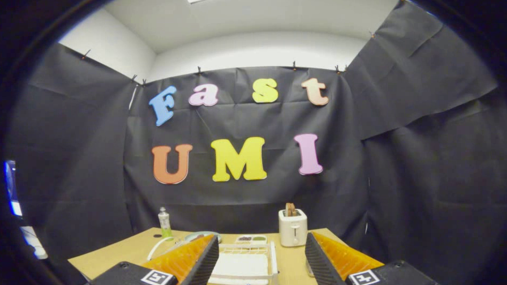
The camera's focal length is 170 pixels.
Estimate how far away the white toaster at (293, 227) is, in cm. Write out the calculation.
Physical size ≈ 13.1 cm
Edges: (278, 228), (307, 227)
Size in pixels = √((307 − 278)² + (228 − 227)²) = 29 px
Depth = focal length × physical size ÷ size in pixels = 170 × 13.1 ÷ 29 = 76.8 cm
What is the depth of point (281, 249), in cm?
70.9
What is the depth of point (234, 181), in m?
1.09
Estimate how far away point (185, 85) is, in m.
1.16
